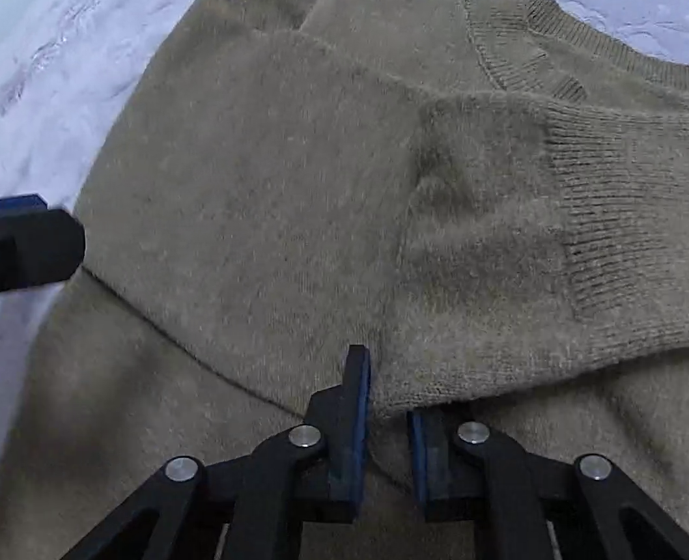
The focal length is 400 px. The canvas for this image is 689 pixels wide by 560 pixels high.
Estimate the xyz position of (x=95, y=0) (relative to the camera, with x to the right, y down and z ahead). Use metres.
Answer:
(-0.259, -0.268, 0.269)

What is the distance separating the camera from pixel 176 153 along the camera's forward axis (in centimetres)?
14.9

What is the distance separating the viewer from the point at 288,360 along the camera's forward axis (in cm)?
11.3

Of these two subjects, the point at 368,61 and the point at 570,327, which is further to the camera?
the point at 368,61

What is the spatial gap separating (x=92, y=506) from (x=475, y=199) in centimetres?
17.6

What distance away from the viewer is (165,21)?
203 mm

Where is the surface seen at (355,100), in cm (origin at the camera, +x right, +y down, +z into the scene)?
(0.3, -6.5, 13.5)

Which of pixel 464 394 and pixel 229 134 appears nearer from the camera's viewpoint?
pixel 464 394

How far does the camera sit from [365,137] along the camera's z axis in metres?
0.131

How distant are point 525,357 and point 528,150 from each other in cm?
6.5

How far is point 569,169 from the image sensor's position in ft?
0.349

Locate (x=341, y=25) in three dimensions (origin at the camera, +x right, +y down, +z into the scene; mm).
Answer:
(-4, -110, 150)

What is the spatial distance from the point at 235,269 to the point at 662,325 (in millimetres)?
131

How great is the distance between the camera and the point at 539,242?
0.102 m

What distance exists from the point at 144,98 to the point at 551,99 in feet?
0.599

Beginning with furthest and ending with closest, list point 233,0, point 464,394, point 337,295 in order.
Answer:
point 233,0
point 337,295
point 464,394

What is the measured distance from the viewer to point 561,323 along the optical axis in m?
0.095

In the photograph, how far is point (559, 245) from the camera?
101mm

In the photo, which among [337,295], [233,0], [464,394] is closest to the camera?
[464,394]

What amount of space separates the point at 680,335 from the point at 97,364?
0.635 ft

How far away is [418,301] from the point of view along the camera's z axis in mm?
108

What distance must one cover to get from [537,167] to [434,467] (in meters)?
0.091

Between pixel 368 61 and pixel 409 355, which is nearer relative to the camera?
pixel 409 355
